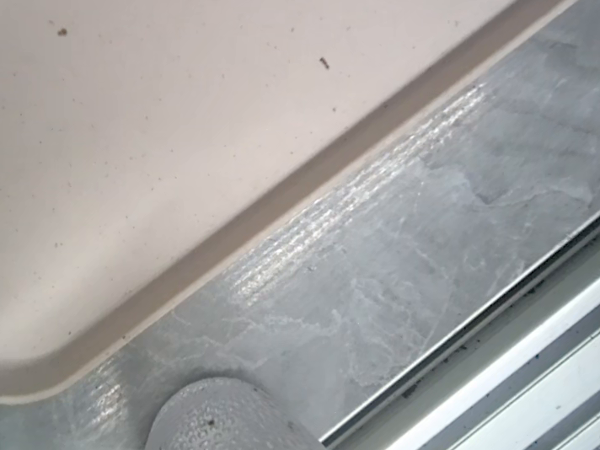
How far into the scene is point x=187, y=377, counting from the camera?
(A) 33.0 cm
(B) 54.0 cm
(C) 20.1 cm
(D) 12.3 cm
C
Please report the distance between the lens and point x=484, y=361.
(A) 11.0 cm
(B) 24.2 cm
B
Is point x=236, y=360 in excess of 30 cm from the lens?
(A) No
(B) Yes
A
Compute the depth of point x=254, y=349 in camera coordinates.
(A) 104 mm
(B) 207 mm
B
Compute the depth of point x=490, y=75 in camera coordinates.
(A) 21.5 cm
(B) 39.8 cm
A
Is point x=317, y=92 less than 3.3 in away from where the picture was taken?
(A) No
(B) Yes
A
